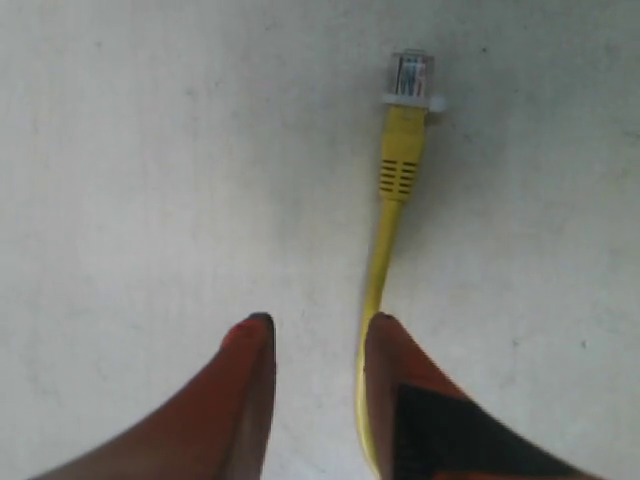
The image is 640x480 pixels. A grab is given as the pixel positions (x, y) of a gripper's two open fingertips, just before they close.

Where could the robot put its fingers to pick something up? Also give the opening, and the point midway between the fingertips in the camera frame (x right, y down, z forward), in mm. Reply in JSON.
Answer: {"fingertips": [[345, 130], [468, 133]], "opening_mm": 35, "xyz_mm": [25, -25, 142]}

